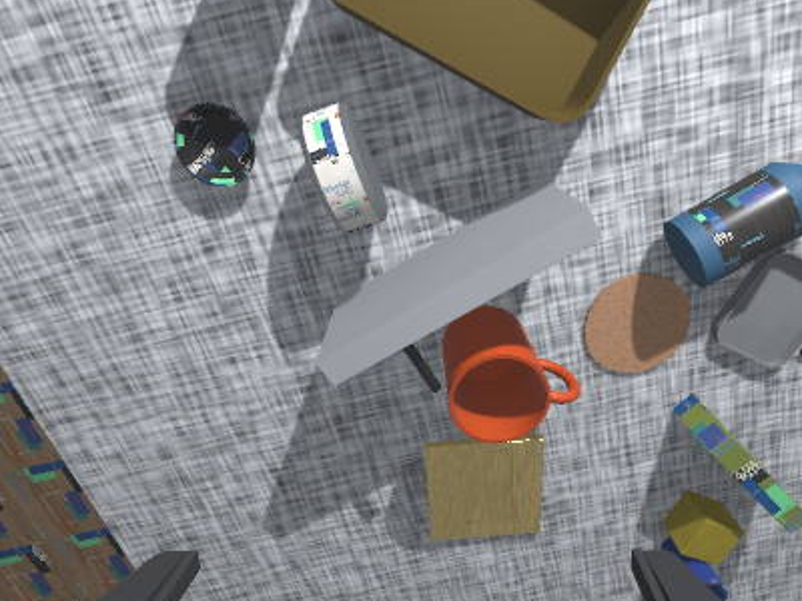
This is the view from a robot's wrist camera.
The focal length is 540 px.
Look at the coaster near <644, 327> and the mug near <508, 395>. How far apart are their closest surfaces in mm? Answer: 39
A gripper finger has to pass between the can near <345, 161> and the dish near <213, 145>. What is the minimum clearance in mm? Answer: 42
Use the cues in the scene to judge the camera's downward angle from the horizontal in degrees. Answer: 70
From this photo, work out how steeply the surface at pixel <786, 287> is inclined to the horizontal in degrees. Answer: 0
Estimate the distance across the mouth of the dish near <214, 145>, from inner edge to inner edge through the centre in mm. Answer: 55
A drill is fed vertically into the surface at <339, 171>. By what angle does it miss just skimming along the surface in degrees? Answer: 84
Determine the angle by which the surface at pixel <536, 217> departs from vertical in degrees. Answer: 0
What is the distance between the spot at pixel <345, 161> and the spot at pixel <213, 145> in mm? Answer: 134
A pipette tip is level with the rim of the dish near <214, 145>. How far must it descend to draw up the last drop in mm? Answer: 14
